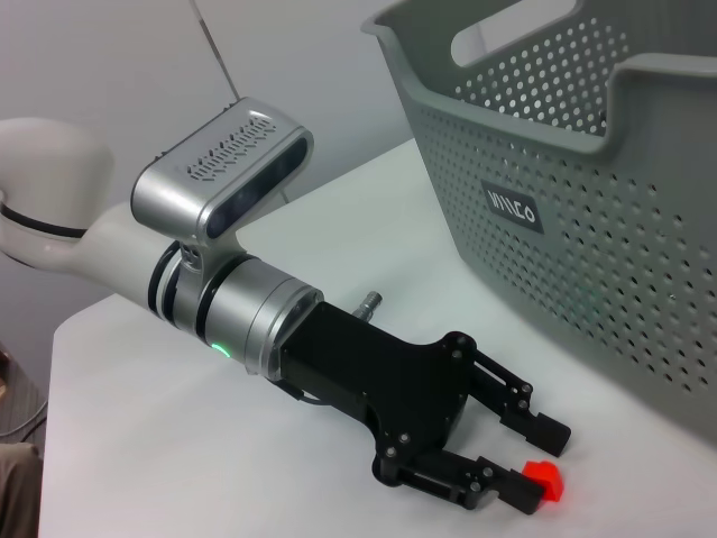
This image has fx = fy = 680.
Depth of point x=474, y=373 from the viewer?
Somewhere near 38.1 centimetres.
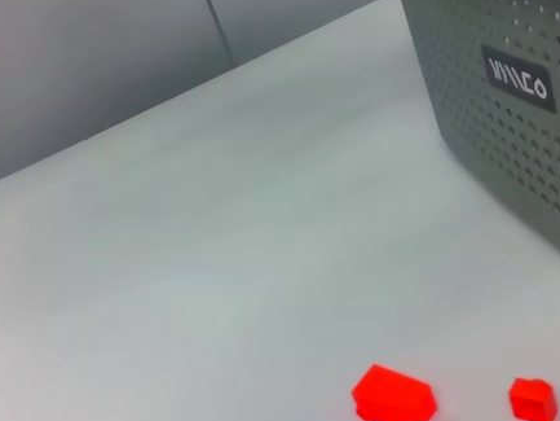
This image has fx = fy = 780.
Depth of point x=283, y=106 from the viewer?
Somewhere near 68.8 centimetres.
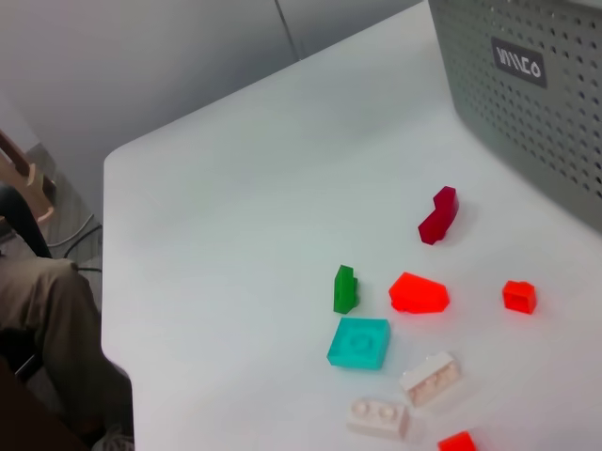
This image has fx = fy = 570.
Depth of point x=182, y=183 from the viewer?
Somewhere near 63.3 centimetres.
